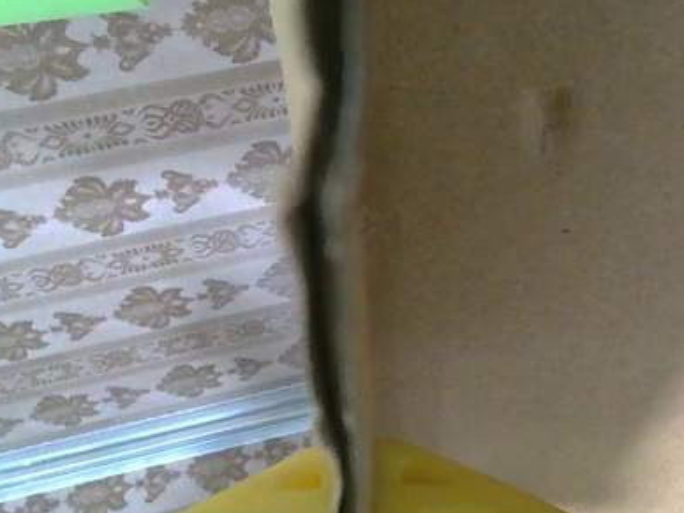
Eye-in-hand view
A straight line from the surface at (191, 99) to the surface at (159, 422) would be 449 mm long.
The surface at (265, 59) and the surface at (115, 295) sit about 276 mm from each other.
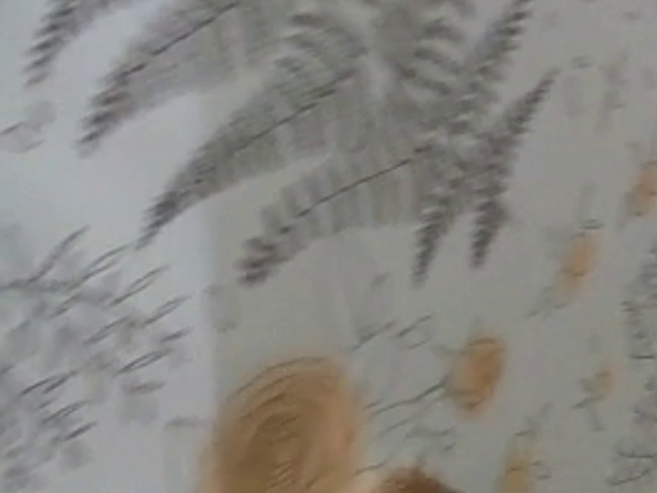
A straight line from the surface at (202, 377) to the surface at (197, 270) would be 19 mm long.
The surface at (187, 295) and the surface at (108, 374) sit about 18 mm from each other.
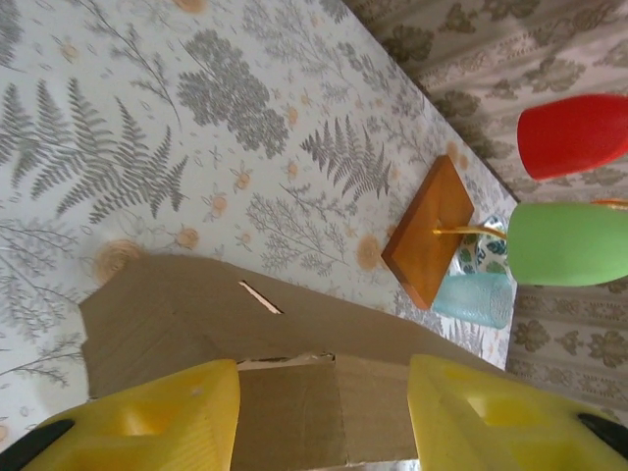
A straight line from the surface at (232, 181) to the surface at (337, 398) would be 243 mm long.
The surface at (113, 306) and the surface at (413, 128) sit about 466 mm from each other.
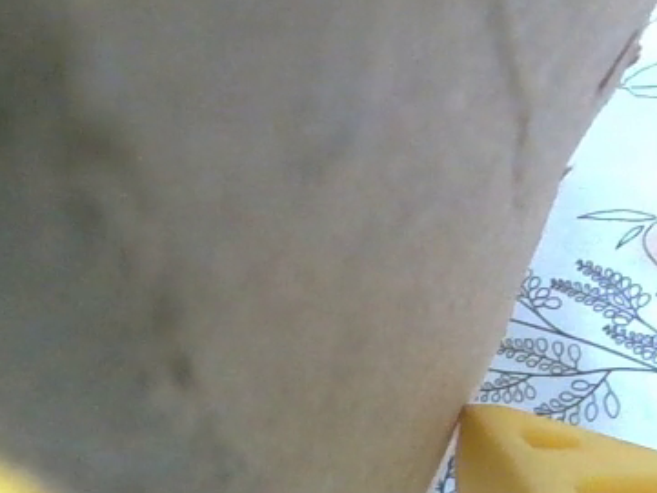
A straight line from the surface at (565, 357) to the surface at (646, 90) would be 60 mm long.
The surface at (596, 321) and the surface at (641, 59) sit about 58 mm from each other.
